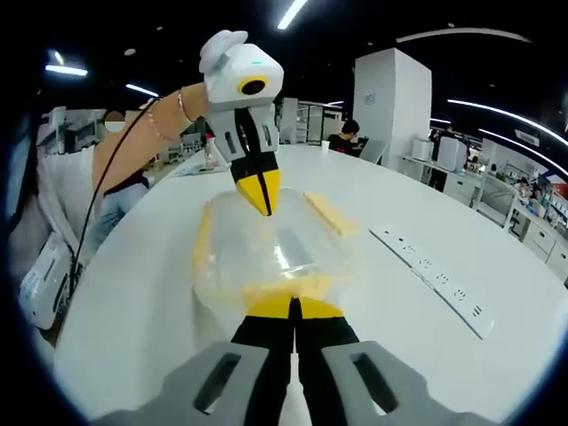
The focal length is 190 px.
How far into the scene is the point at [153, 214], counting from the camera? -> 0.379 m
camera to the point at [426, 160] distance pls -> 2.088 m
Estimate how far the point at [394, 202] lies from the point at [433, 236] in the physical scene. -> 0.188 m
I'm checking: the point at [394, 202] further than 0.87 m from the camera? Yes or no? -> no
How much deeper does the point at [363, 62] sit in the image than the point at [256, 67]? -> 2.450 m
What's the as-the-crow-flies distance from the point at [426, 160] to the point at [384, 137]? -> 0.819 m
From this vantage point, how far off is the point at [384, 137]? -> 2.605 m
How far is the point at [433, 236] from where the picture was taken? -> 0.332 m
